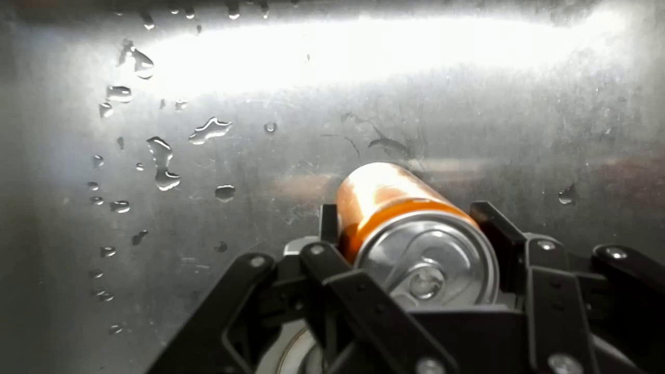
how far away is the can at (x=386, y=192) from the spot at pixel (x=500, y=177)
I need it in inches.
3 in
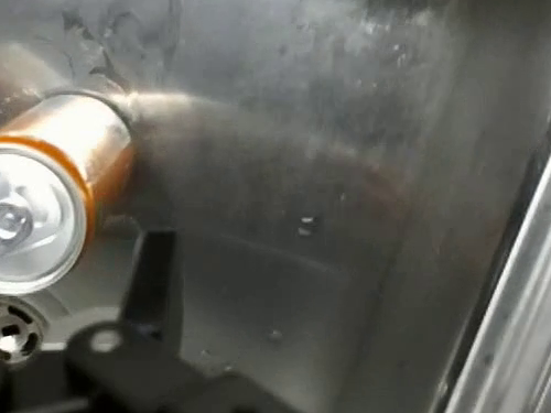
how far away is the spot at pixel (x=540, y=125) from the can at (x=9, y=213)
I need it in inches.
7 in
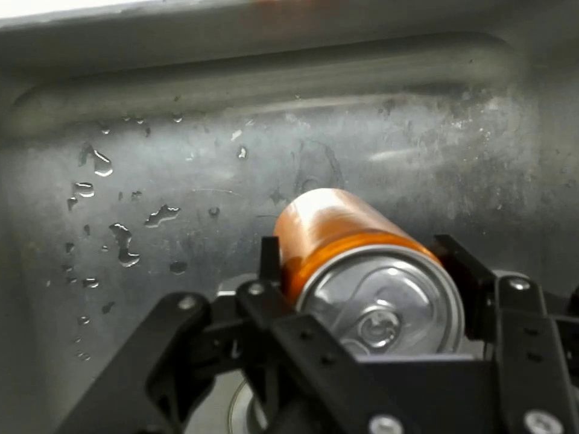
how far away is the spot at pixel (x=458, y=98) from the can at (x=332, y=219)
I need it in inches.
7 in
